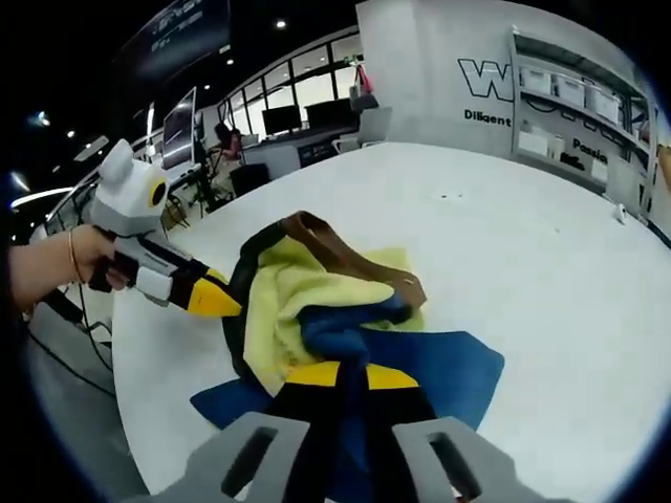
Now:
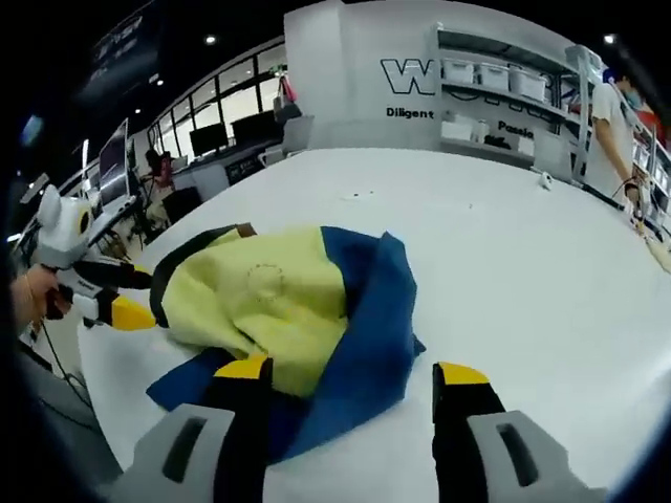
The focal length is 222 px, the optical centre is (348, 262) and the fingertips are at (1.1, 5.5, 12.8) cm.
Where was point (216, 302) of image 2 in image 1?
[285, 298]
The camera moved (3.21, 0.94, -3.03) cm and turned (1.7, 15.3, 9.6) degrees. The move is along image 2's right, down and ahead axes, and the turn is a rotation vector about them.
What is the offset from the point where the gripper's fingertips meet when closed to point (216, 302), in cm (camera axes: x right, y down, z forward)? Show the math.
In image 1: (285, 298)
Lens distortion: too large to triangulate
Depth by eye ≈ 16.4 cm
Right of the camera ≈ -11.4 cm
Down from the camera ≈ 3.4 cm
From the fingertips = (right, down, depth) - fingertips = (-11.4, 3.4, 16.4) - (1.1, 5.5, 12.8) = (-12.5, -2.1, 3.6) cm
Between the fingers? no
